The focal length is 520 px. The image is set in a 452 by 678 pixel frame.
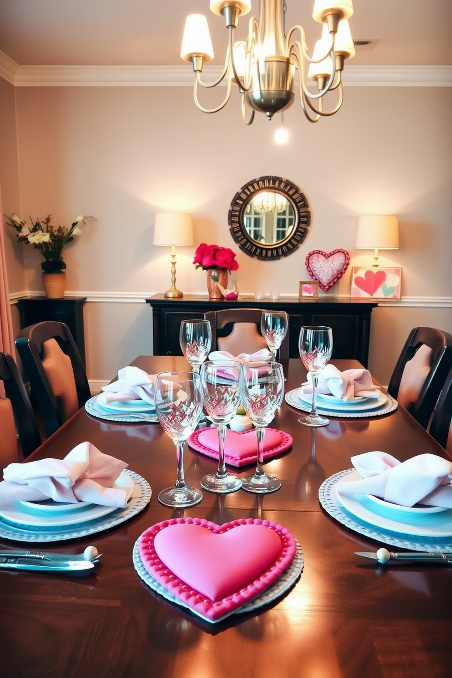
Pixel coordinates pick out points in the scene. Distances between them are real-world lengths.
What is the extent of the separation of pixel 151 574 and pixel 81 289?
3.88 metres

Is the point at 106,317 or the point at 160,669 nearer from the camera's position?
the point at 160,669

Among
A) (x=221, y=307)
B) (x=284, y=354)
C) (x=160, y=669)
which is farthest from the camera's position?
(x=221, y=307)

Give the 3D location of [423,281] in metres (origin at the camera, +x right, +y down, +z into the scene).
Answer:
(1.62, -0.47, 4.22)

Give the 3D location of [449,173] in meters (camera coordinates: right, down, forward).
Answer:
(1.79, -1.32, 4.11)

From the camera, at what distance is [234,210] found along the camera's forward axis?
165 inches

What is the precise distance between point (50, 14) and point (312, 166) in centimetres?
211

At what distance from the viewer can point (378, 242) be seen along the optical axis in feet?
12.7

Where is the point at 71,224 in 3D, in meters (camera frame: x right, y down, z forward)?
(-1.28, -0.95, 4.29)

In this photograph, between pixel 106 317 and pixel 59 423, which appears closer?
pixel 59 423

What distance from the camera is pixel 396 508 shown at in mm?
864

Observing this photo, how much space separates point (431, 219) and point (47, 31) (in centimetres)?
312

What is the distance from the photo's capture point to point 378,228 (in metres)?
3.87

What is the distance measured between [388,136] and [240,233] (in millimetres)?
1398

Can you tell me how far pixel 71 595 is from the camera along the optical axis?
69cm

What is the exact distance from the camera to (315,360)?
1416mm

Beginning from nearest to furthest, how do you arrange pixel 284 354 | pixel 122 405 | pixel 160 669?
1. pixel 160 669
2. pixel 122 405
3. pixel 284 354

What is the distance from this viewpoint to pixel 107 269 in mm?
4320

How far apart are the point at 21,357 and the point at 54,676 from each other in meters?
1.18

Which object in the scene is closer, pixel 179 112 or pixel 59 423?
pixel 59 423

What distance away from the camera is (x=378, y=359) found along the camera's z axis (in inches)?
171

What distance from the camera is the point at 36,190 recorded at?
14.0ft

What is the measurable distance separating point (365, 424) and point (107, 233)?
3343mm
